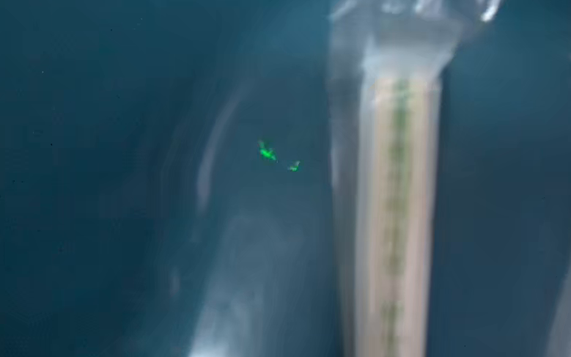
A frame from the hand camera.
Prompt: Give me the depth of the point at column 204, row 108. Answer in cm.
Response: About 9.4 cm.

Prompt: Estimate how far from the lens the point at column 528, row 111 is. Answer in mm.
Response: About 88 mm.

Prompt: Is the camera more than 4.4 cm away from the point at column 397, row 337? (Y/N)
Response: Y.

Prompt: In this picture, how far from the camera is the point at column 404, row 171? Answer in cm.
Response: About 8.4 cm.

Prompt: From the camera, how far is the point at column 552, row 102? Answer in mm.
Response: About 87 mm.

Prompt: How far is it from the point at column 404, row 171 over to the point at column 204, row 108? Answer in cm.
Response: About 3.8 cm.

